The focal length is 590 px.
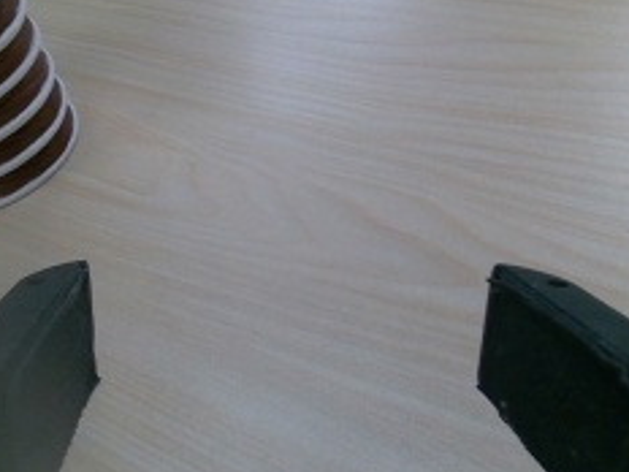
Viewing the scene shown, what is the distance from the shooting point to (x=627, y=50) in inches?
10.59

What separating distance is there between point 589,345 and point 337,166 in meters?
0.165

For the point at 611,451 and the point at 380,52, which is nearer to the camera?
the point at 611,451

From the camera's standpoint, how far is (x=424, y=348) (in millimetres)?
182

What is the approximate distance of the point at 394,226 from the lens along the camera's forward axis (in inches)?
8.42

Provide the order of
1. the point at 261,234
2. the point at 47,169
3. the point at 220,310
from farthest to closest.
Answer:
1. the point at 47,169
2. the point at 261,234
3. the point at 220,310

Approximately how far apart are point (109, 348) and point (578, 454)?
14.7cm

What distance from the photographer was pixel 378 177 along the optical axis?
230mm

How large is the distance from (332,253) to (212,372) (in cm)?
5.9

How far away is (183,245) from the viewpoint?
0.215 meters

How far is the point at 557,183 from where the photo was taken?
0.729 ft

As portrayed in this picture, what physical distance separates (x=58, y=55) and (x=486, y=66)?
0.217 m

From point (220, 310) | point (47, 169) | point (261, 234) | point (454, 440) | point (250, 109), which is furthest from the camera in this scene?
point (250, 109)

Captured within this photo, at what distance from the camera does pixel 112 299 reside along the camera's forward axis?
0.200 meters

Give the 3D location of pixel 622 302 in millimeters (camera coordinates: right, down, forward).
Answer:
(91, 20, 189)

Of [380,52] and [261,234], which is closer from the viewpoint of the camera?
[261,234]

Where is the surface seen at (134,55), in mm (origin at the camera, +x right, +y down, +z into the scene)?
(-94, -94, 301)

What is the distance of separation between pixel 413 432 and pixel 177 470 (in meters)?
0.067

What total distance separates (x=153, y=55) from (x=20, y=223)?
11.9 centimetres

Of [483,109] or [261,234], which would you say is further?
[483,109]

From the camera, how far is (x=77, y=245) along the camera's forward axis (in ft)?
0.715

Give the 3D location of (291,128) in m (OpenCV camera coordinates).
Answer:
(-0.010, -0.045, 0.253)

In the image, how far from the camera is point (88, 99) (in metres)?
0.280
